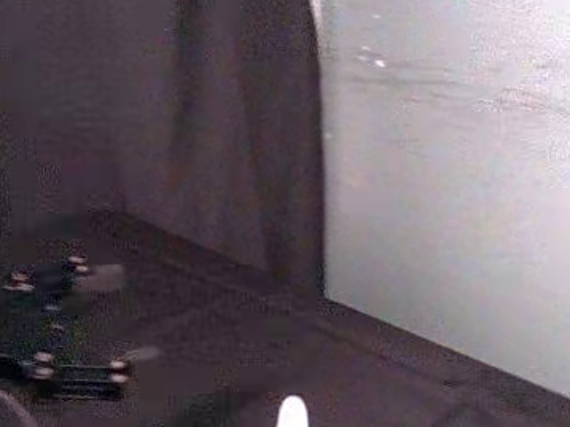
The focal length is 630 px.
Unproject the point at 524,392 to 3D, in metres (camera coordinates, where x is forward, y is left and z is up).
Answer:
(0.481, -0.180, -0.136)

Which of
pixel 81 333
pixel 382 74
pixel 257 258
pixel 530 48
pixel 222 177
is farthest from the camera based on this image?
pixel 257 258

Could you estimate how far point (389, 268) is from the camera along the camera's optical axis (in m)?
0.949

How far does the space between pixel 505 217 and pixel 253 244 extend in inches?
14.77

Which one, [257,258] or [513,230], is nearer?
[513,230]

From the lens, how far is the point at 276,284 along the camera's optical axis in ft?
2.142

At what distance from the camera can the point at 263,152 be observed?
0.933m

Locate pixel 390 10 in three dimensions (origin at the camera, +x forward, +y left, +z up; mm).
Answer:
(825, -134, 260)

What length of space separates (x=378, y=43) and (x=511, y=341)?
43.3 centimetres

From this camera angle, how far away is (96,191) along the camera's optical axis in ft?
2.854

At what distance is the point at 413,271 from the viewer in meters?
0.922

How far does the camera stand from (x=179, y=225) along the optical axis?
936mm

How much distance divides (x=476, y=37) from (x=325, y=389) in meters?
0.476

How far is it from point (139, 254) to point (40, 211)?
18.6 centimetres

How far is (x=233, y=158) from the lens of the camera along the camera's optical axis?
932 millimetres

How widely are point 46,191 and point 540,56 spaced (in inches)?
24.60

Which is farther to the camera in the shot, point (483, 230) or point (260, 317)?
point (483, 230)

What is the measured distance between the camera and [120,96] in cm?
83.6

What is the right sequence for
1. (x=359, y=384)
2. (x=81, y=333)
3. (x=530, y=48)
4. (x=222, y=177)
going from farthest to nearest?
(x=222, y=177), (x=530, y=48), (x=81, y=333), (x=359, y=384)

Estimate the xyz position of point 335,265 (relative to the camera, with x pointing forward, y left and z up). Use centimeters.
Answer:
(102.4, -8.0, -8.5)

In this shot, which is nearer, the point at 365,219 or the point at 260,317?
the point at 260,317

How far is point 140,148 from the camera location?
2.876ft

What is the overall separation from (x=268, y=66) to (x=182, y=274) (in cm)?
35.0
